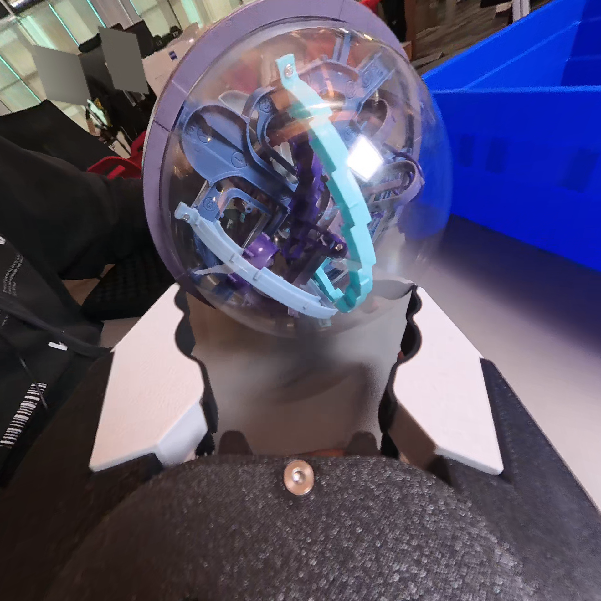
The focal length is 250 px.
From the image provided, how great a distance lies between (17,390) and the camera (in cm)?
21.6

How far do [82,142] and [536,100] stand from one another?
152.3 centimetres

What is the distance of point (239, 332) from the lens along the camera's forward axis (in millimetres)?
236

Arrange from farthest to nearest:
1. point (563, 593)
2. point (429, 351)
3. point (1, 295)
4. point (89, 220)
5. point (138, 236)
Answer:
point (138, 236) → point (89, 220) → point (1, 295) → point (429, 351) → point (563, 593)

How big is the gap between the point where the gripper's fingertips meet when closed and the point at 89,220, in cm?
34.7

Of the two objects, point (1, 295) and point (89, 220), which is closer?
point (1, 295)

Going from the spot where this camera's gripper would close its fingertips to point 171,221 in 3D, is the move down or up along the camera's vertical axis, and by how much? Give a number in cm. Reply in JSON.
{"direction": "up", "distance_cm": 2.1}

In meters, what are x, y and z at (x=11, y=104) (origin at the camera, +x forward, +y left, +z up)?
(4.865, 5.578, 3.784)

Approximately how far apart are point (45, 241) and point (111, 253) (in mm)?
80

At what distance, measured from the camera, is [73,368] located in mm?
263

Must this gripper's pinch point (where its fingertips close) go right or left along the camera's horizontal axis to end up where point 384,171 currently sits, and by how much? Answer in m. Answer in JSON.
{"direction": "right", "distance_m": 0.034}

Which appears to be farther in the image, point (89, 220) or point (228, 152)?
point (89, 220)

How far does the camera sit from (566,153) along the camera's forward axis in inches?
5.39

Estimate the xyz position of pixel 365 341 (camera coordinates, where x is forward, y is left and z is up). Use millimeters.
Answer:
(186, -48, -30)

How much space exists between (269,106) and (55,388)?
0.309 metres

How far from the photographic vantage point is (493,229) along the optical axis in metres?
0.210

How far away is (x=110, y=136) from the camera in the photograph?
3055mm

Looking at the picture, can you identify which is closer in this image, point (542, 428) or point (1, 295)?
point (542, 428)

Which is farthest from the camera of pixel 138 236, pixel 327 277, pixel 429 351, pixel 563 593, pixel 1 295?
pixel 138 236

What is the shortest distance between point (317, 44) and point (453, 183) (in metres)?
0.173

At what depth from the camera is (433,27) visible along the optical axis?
14.423ft

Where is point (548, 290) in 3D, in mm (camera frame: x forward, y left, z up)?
(164, -162, 6)

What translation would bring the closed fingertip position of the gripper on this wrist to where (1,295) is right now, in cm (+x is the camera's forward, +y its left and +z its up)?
(7.8, 27.3, -1.0)

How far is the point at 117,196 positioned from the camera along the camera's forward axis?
35.6cm

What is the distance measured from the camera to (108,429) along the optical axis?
0.061 meters

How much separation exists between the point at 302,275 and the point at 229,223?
3.9cm

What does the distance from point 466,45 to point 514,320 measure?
15.432ft
